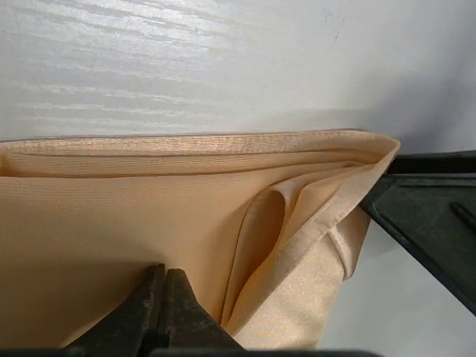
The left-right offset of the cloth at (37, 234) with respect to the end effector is 36 millimetres left.
